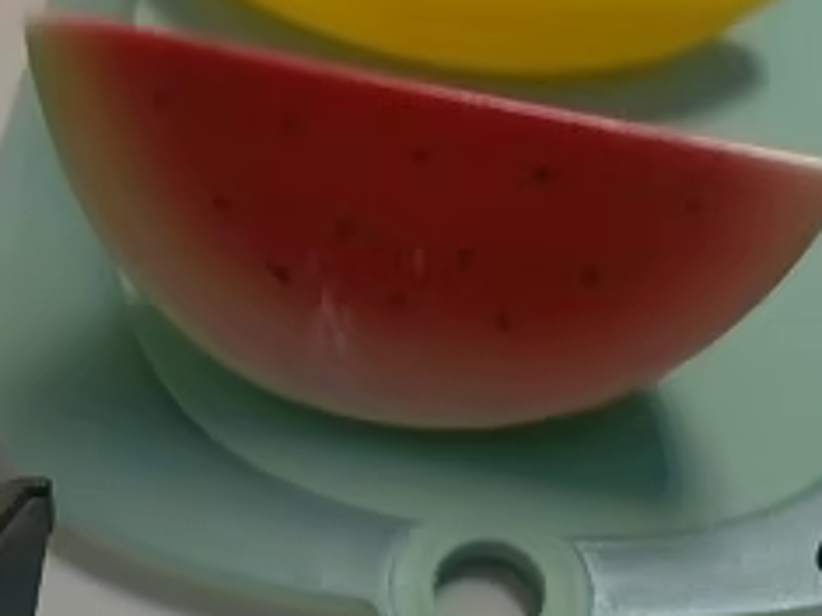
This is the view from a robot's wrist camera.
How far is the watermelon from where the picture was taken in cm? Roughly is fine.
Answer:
20 centimeters
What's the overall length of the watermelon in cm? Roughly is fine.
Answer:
10 centimeters
